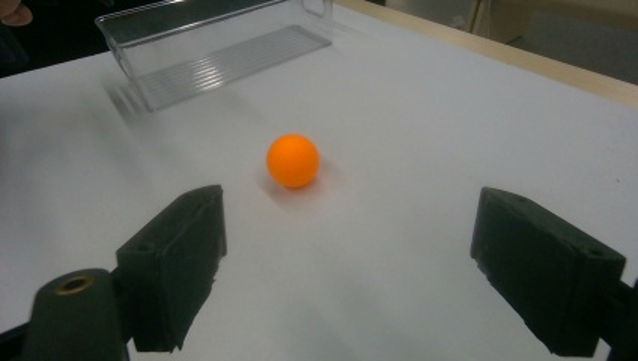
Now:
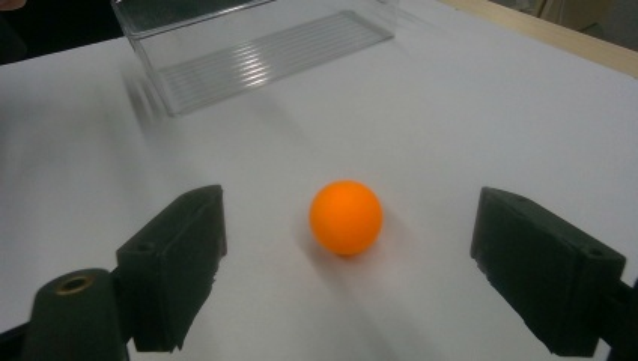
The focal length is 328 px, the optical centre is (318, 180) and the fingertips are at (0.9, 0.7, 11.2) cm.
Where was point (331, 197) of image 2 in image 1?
[281, 145]
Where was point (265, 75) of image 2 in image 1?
[227, 77]
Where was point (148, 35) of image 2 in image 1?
[131, 44]
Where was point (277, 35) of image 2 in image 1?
[236, 45]
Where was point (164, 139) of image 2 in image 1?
[146, 129]
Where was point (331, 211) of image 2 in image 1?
[282, 157]
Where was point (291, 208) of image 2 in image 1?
[253, 166]
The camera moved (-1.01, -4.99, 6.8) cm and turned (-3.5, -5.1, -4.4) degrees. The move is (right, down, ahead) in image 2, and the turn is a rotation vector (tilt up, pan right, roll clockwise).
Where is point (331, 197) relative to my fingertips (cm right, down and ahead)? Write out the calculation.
In image 1: (281, 145)
Lens distortion: small
With the camera's turn undone = (281, 145) rotated by (3.5, 5.1, 4.4) degrees = (314, 123)
Parallax in y = 123 - 197 = -74 px
Pixels from centre = 123 - 180 = -57 px
Depth = (focal length * move down - pixels from centre * move ahead) / parallax = (328 * (-4.99) - (-57) * 6.8) / (-74) = (-1636.72 - (-387.6)) / (-74) = -1249.12 / (-74) = 16.9 cm
Right of the camera = (x - centre x) * depth / focal length = (331 - 318) * 16.9 / 328 = 0.7 cm
Down from the camera = (y - centre y) * depth / focal length = (197 - 180) * 16.9 / 328 = 0.9 cm
From the fingertips = (right, down, depth) - fingertips = (0.7, 0.9, 16.9) - (0.9, 0.7, 11.2) = (-0.2, 0.2, 5.7) cm
Is that point where the fingertips would close? no
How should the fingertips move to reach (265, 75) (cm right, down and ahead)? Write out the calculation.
In image 1: (227, 77)
Lens distortion: small
With the camera's turn undone = (227, 77) rotated by (3.5, 5.1, 4.4) degrees = (265, 51)
Parallax in y = 51 - 75 = -24 px
Pixels from centre = 51 - 180 = -129 px
Depth = (focal length * move down - pixels from centre * move ahead) / parallax = (328 * (-4.99) - (-129) * 6.8) / (-24) = (-1636.72 - (-877.2)) / (-24) = -759.52 / (-24) = 31.6 cm
Right of the camera = (x - centre x) * depth / focal length = (265 - 318) * 31.6 / 328 = -5.1 cm
Down from the camera = (y - centre y) * depth / focal length = (75 - 180) * 31.6 / 328 = -10.1 cm
From the fingertips = (right, down, depth) - fingertips = (-5.1, -10.1, 31.6) - (0.9, 0.7, 11.2) = (-6.0, -10.8, 20.4) cm
Is that point where the fingertips would close? no
